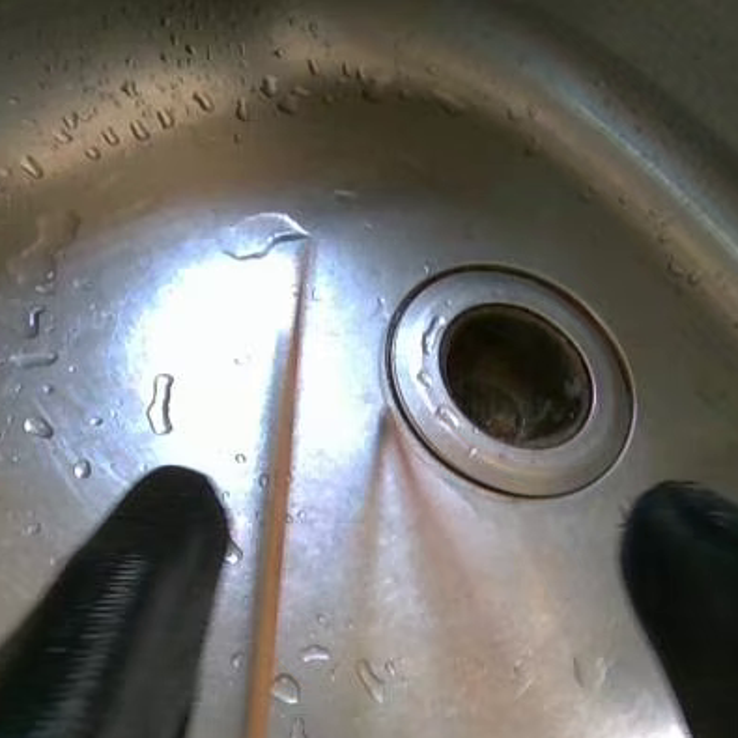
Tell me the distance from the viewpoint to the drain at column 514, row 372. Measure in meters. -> 0.298 m
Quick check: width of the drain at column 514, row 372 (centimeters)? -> 10.0 cm
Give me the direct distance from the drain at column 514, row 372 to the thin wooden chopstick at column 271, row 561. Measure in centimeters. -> 12.2 cm
